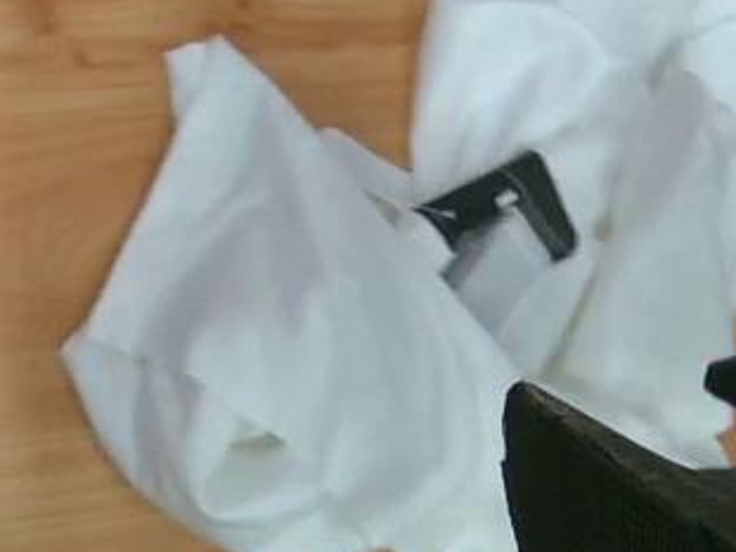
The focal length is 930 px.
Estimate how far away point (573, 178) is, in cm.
39.7
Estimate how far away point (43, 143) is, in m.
0.396
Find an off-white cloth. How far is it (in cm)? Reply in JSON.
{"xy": [280, 368], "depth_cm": 36.4}
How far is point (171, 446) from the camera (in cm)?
36.0
